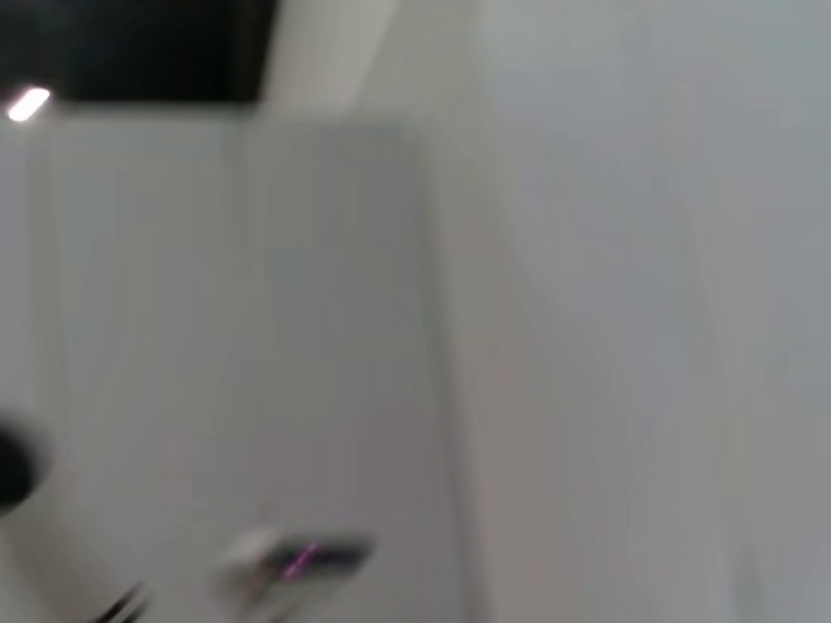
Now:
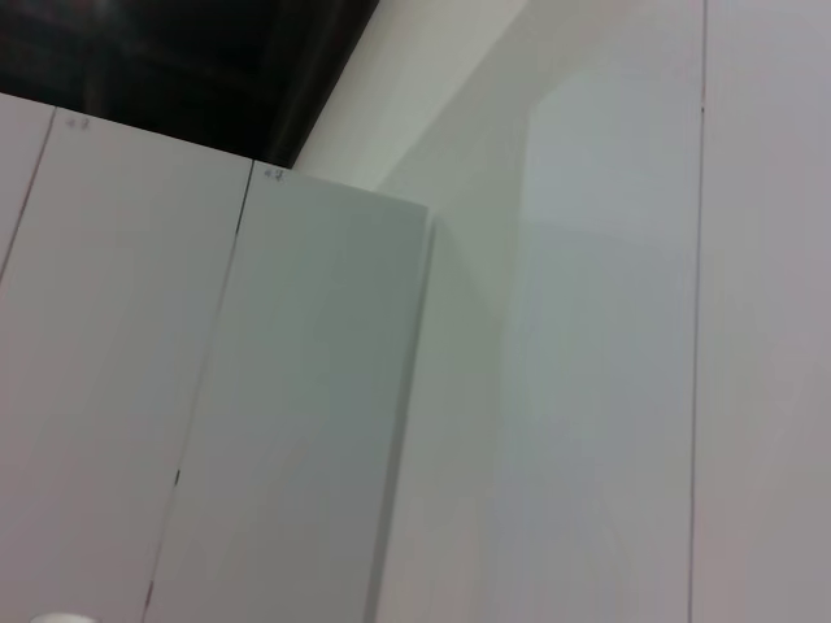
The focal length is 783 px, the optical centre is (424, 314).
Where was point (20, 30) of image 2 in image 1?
out of view
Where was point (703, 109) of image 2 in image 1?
out of view
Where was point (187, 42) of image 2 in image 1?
out of view
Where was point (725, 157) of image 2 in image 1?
out of view
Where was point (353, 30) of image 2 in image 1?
out of view
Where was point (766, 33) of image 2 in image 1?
out of view
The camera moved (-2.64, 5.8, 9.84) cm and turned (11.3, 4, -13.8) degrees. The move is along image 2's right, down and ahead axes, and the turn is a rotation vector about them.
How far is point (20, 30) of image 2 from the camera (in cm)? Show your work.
Match in image 1: out of view, so can't triangulate
Estimated depth ≈ 397.2 cm
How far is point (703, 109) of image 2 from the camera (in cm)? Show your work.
Match in image 1: out of view, so can't triangulate
Estimated depth ≈ 81.3 cm
